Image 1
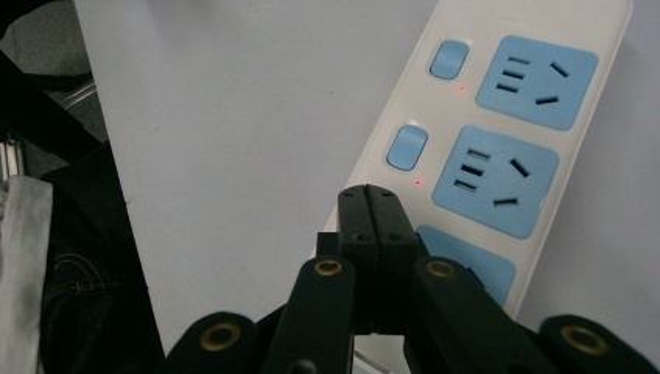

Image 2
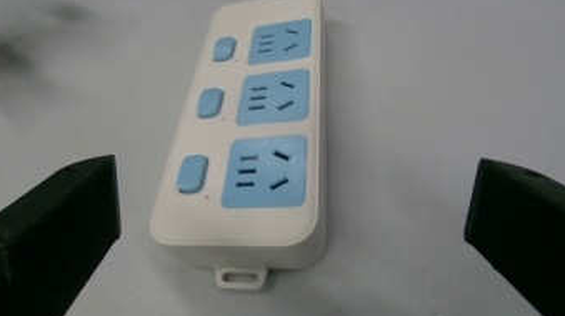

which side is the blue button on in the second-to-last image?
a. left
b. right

b

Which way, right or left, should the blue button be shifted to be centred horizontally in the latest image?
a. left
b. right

b

